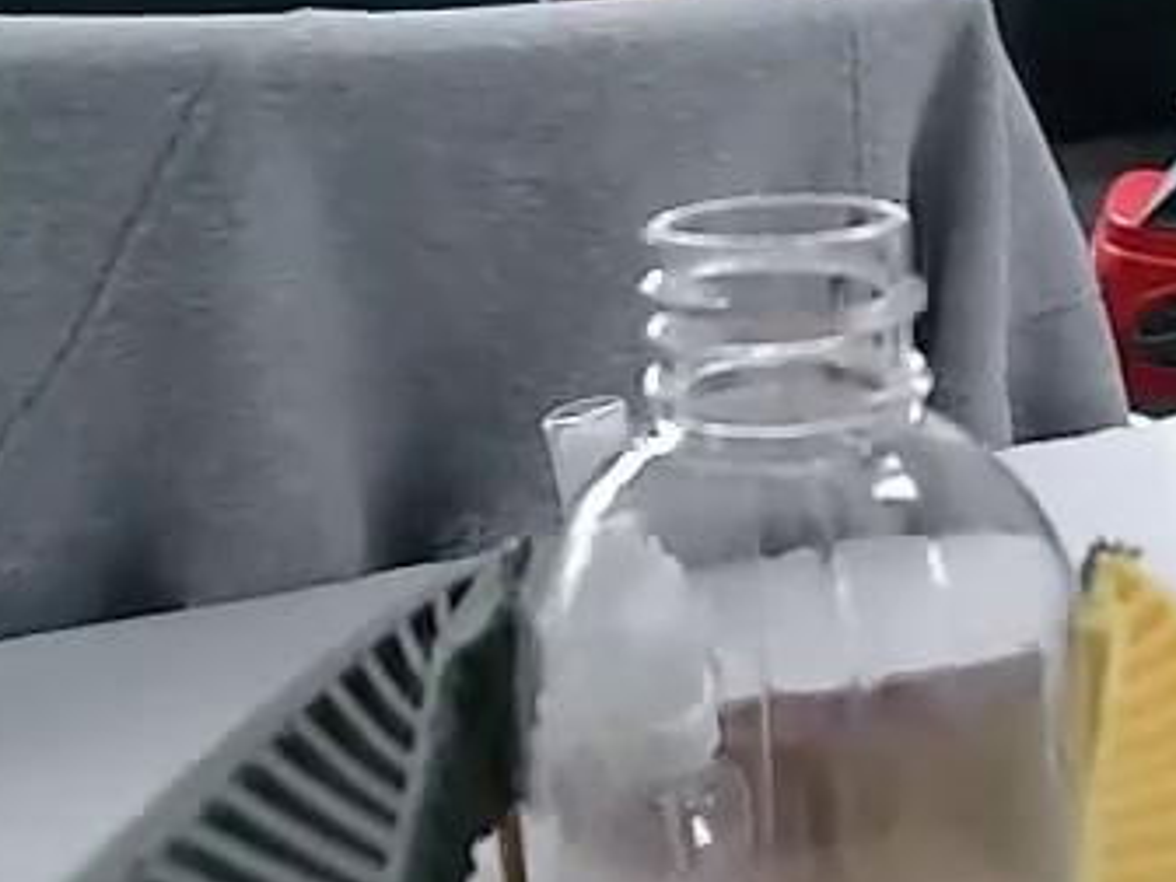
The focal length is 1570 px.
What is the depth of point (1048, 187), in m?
0.61
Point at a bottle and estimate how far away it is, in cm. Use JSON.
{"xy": [799, 673], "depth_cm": 10.9}
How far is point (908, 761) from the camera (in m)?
0.11
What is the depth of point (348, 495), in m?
0.53
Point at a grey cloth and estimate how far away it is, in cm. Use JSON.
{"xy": [8, 327], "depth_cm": 46.6}
